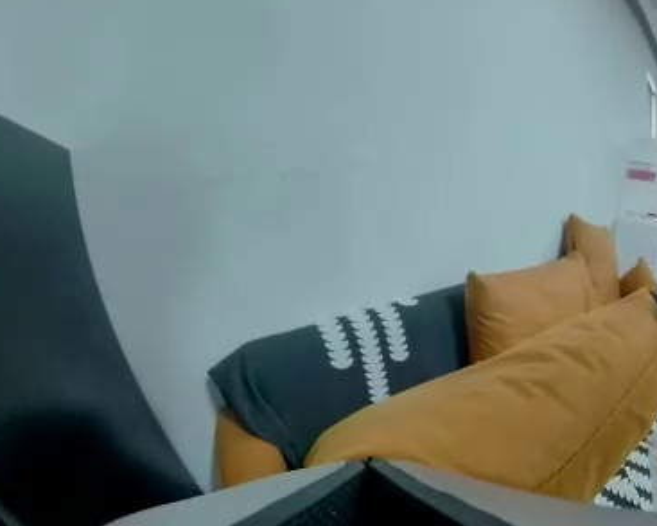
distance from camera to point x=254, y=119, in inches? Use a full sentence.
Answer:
Point x=254, y=119 is at a depth of 17 in.
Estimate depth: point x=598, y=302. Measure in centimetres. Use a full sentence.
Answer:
Point x=598, y=302 appears at a camera distance of 74 cm.
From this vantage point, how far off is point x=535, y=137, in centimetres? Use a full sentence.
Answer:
Point x=535, y=137 sits 75 cm from the camera.
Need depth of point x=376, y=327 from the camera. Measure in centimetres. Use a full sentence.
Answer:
The depth of point x=376, y=327 is 52 cm.
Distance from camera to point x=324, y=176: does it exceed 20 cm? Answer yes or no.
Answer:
yes
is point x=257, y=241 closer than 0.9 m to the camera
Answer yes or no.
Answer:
yes
